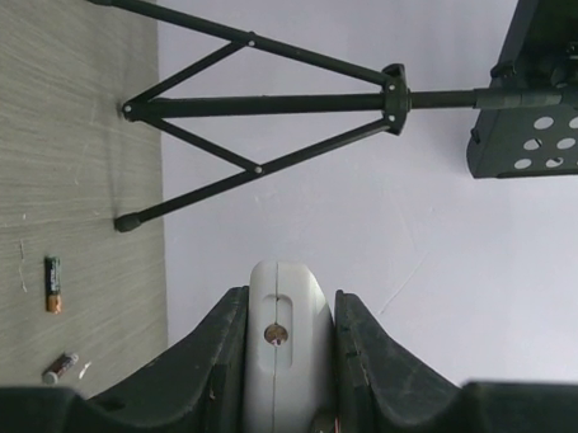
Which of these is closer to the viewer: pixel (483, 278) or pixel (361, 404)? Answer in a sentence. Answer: The closer one is pixel (361, 404).
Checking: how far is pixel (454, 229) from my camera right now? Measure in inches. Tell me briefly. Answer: Depth: 31.2 inches.
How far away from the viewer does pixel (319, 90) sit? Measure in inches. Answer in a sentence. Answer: Its depth is about 31.0 inches.
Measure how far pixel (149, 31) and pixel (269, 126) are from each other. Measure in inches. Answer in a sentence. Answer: It comes to 8.0 inches.
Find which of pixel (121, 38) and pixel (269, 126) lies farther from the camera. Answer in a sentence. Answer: Pixel (269, 126) is more distant.
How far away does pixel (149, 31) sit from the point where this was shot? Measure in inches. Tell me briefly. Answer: Maybe 28.6 inches.
